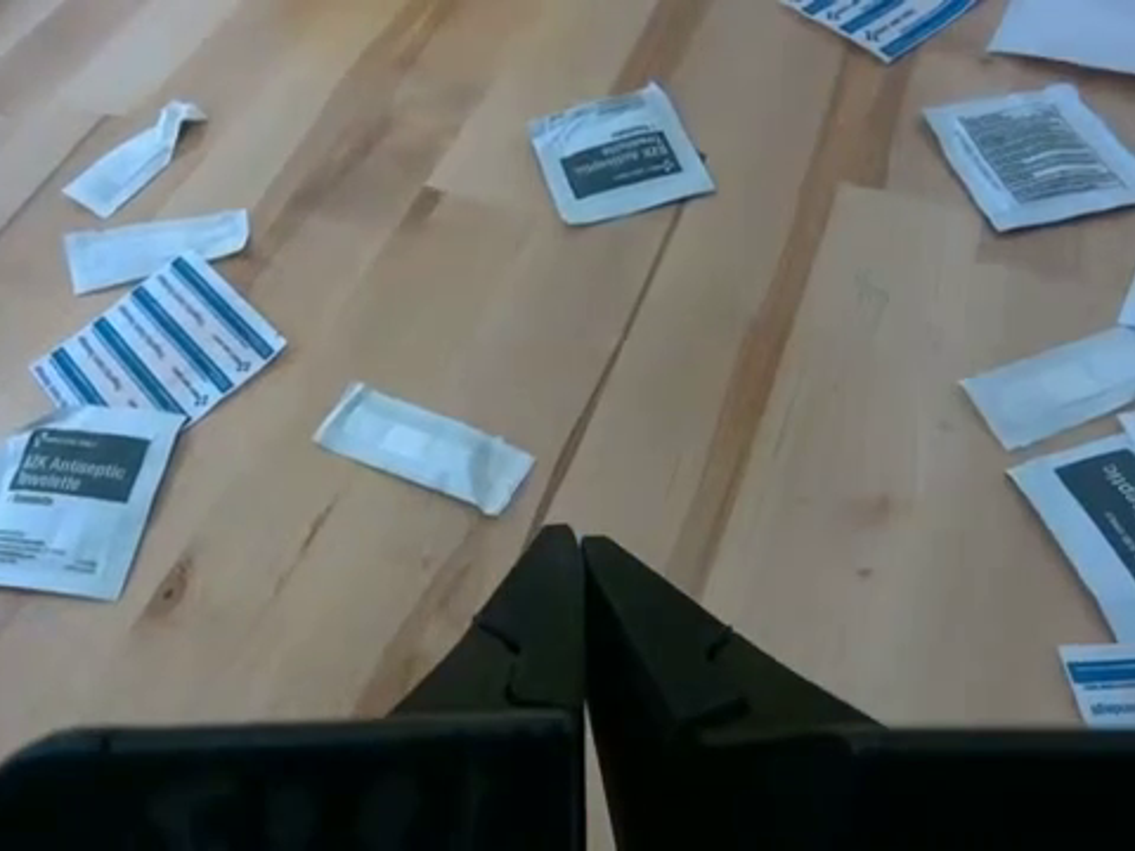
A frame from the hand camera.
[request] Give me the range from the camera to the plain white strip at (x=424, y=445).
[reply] Close to 21.3 centimeters.
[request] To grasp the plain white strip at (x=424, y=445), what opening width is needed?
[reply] I'd estimate 2.1 centimeters.
